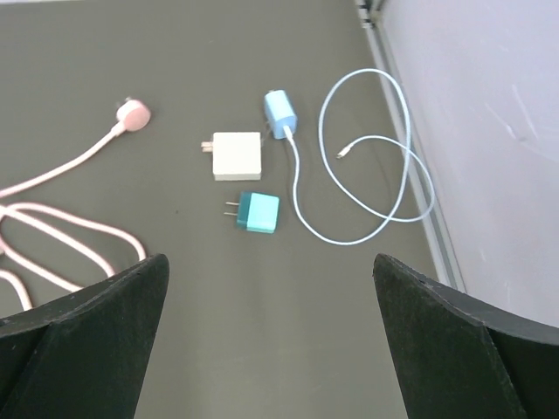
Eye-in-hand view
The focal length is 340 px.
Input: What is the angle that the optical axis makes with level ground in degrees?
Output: 71°
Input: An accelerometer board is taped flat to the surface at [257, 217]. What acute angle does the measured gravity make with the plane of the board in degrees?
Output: 89°
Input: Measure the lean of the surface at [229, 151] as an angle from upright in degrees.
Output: 89°
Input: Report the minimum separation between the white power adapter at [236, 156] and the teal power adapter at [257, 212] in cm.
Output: 2 cm
